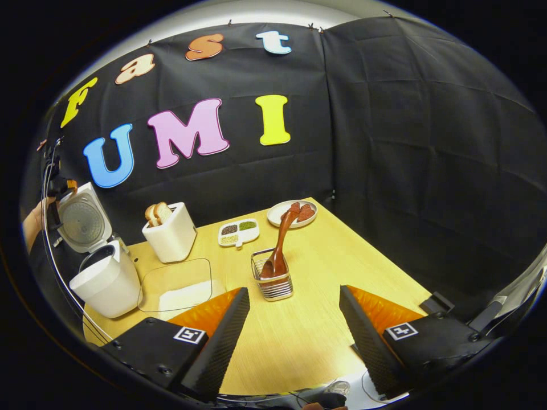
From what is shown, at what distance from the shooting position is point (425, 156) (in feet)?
1.635

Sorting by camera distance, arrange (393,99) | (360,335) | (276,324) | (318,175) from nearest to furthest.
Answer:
1. (360,335)
2. (276,324)
3. (393,99)
4. (318,175)

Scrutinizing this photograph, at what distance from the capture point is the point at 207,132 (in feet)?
2.446

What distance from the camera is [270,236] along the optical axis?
2.052ft

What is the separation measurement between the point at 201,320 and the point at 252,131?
865 mm

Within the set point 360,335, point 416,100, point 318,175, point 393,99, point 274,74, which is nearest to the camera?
point 360,335

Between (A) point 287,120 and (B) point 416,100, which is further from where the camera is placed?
(A) point 287,120

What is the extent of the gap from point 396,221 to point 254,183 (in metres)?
0.727

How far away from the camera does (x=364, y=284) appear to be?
1.136ft

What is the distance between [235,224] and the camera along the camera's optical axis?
2.407 feet

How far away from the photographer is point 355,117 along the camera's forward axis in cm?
74.6

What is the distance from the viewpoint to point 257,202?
94.1cm

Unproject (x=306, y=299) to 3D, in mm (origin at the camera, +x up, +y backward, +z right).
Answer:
(-238, -349, 68)

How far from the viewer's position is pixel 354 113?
0.737 m

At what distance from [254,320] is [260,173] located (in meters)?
0.737

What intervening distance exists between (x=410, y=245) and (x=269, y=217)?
26.87 inches

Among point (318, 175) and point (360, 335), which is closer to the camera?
point (360, 335)

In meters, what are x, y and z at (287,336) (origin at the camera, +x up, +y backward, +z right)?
(-0.288, -0.265, 0.019)

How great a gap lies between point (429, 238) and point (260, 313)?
29.50 inches

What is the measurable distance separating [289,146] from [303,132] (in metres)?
0.118

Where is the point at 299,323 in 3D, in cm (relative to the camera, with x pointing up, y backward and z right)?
(-26.9, -29.2, 4.6)

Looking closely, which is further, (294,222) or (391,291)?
(294,222)

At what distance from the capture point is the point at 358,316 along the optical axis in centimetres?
8.3
